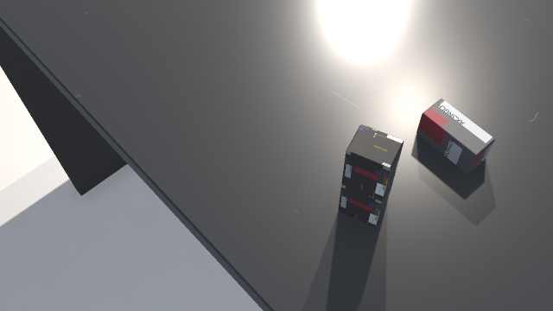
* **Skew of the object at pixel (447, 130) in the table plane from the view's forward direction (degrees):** 39
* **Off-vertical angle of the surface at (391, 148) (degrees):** 90
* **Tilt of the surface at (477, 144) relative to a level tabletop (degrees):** 0
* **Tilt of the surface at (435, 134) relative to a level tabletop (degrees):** 90
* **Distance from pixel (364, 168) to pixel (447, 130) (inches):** 5.2
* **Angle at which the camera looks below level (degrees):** 57
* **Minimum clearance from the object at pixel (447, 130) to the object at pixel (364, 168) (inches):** 3.2
